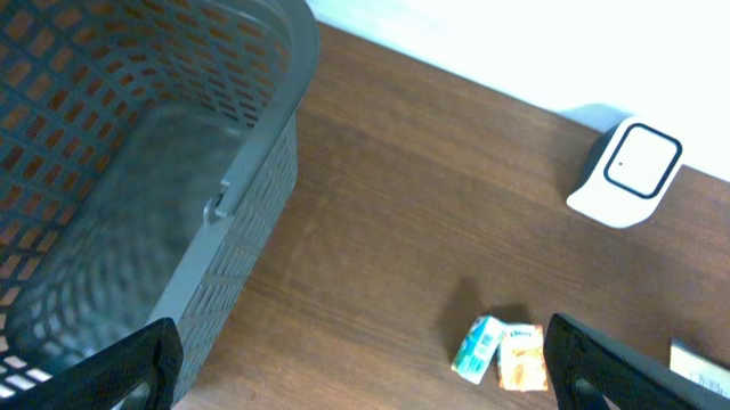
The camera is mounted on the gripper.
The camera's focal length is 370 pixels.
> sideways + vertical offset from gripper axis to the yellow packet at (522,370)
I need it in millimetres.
right: 191 mm and down: 308 mm
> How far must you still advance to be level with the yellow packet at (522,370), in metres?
approximately 0.25 m
